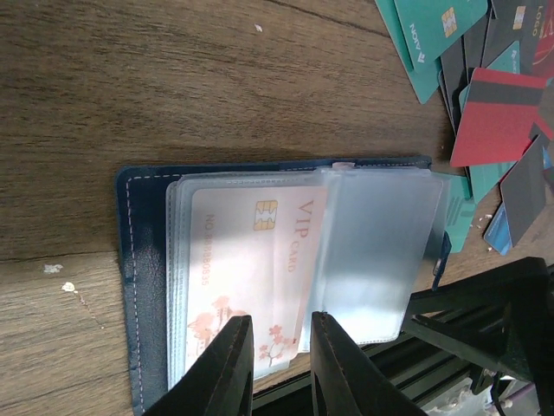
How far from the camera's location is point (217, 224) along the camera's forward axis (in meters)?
0.115

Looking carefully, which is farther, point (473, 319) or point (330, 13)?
point (473, 319)

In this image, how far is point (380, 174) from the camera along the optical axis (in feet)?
0.499

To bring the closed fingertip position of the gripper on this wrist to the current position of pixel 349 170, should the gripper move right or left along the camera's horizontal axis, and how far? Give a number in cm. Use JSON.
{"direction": "right", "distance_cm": 2.9}

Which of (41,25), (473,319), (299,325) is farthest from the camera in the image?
(473,319)

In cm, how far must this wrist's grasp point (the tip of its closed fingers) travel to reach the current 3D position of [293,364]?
10.5

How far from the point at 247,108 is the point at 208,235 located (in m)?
0.047

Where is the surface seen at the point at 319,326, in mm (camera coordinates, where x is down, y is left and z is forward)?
(28, -10, 83)

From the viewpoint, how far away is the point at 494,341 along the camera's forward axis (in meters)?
0.184

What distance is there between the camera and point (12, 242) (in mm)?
97

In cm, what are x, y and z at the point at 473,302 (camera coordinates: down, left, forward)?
(4.6, -9.8, 17.2)

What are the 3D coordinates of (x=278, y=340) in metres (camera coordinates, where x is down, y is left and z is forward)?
(0.057, 0.001, 0.151)

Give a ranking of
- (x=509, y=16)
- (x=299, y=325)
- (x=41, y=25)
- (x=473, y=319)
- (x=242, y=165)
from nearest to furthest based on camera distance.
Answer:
(x=41, y=25), (x=242, y=165), (x=299, y=325), (x=509, y=16), (x=473, y=319)

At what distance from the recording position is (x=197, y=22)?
0.341 ft

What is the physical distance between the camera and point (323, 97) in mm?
138

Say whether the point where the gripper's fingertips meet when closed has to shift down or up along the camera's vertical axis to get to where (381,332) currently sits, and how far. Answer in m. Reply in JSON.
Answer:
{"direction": "down", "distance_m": 0.031}

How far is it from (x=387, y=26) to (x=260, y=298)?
0.125m

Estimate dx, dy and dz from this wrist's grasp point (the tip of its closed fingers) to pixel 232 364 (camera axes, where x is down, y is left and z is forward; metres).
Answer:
(-0.005, 0.010, -0.030)

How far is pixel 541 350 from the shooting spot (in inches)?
6.46

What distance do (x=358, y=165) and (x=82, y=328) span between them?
12.7 centimetres

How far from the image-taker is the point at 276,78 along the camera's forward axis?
0.124 meters

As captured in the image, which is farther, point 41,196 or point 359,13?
point 359,13

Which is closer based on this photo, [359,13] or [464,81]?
[359,13]

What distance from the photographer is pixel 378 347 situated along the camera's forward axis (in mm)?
247

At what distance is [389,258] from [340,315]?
0.037 m

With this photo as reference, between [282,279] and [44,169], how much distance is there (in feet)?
0.295

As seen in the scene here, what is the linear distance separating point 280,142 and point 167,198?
0.166ft
